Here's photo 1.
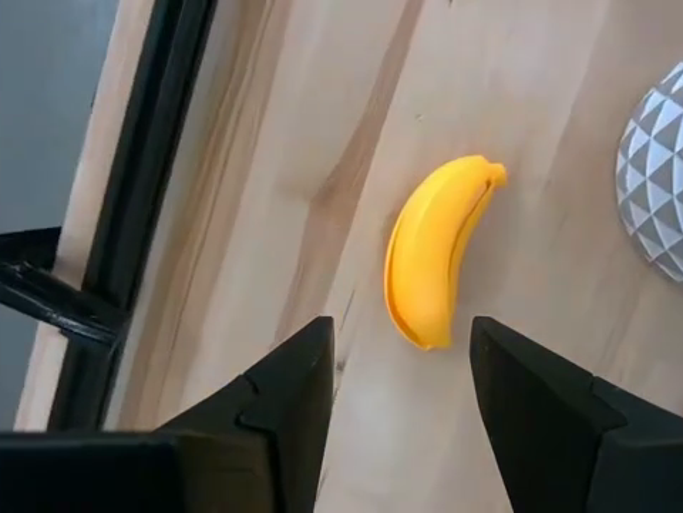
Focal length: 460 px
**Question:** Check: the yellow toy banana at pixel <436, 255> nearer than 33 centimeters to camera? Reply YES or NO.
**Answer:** YES.

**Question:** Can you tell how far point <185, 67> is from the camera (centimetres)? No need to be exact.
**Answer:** Around 23 centimeters.

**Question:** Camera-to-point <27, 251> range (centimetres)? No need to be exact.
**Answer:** Around 24 centimeters.

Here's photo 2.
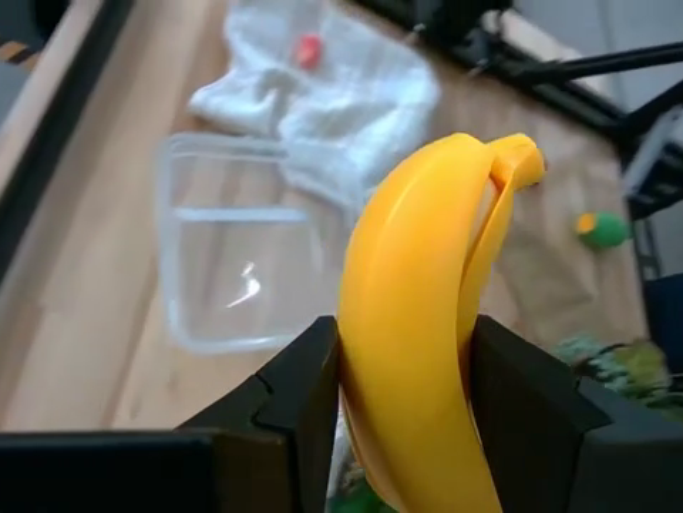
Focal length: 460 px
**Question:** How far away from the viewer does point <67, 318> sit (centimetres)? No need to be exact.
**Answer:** Around 34 centimeters.

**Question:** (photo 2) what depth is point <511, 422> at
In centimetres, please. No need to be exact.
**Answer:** Around 8 centimeters.

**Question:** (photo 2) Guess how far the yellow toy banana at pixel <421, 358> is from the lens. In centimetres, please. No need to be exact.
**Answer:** Around 9 centimeters.

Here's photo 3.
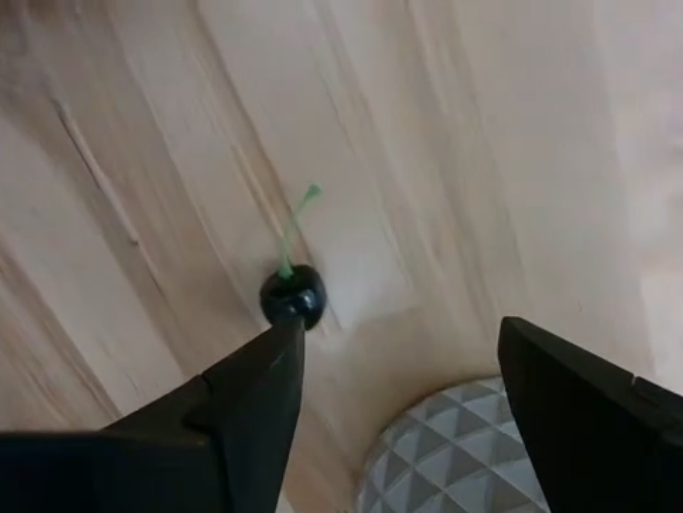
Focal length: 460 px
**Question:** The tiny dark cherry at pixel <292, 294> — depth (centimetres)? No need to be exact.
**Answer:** Around 16 centimeters.

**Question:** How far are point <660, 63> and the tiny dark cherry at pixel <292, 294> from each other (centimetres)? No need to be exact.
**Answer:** Around 16 centimeters.

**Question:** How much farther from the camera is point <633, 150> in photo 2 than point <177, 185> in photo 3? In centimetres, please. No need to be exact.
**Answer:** 58 centimeters.

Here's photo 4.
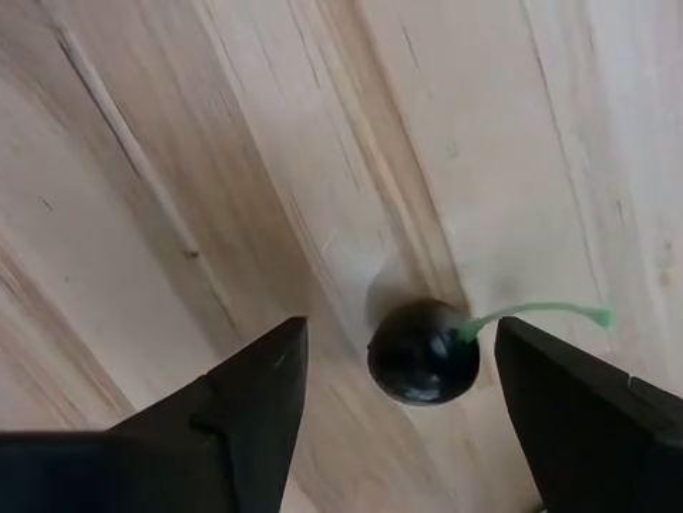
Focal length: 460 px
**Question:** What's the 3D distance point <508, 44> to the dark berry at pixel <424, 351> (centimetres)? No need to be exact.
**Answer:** Around 6 centimeters.

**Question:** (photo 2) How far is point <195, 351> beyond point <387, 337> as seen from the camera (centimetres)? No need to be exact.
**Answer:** Around 29 centimeters.

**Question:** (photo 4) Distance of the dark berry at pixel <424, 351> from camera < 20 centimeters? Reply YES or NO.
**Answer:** YES.

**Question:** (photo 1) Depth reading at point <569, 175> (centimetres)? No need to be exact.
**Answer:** Around 24 centimeters.

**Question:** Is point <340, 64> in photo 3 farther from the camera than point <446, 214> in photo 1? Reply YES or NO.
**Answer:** NO.

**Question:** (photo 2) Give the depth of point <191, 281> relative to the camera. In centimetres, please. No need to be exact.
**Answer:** Around 39 centimeters.

